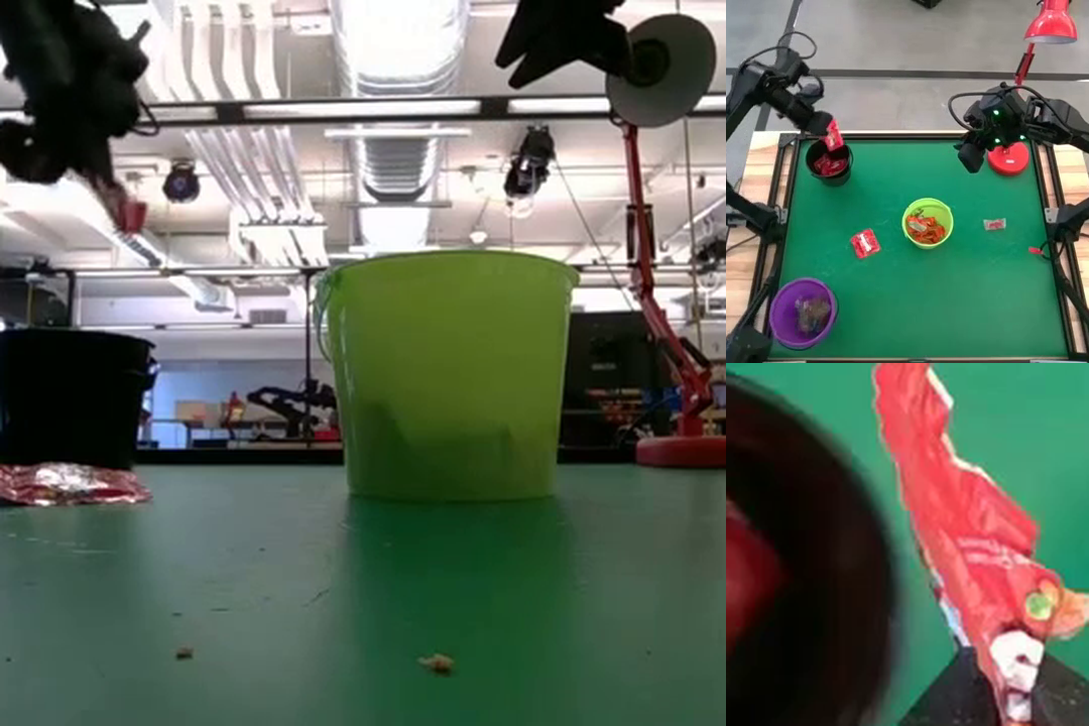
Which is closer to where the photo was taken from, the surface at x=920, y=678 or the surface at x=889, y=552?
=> For the surface at x=920, y=678 versus the surface at x=889, y=552, closer to the camera is the surface at x=889, y=552.
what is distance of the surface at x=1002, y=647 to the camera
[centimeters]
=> The camera's distance to the surface at x=1002, y=647 comes out to 10.2 centimetres.
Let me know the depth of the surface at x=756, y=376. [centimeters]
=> The surface at x=756, y=376 appears at a camera distance of 34.8 centimetres.
